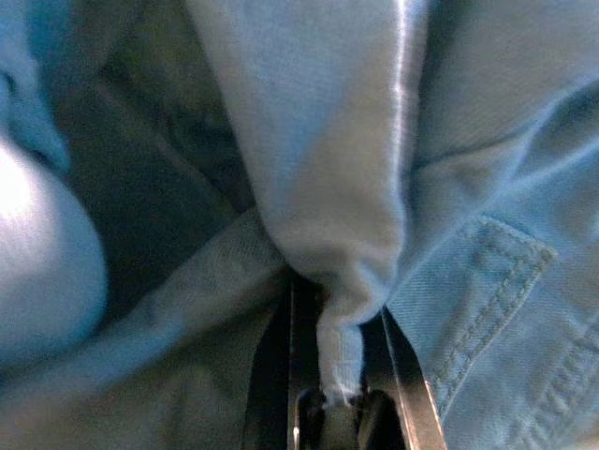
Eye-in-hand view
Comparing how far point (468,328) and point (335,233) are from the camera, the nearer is point (335,233).
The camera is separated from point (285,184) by 70 mm.
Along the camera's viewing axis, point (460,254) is 95 mm out.
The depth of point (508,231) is 95 mm.
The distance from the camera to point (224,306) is 84 mm.
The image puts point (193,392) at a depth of 93 mm.
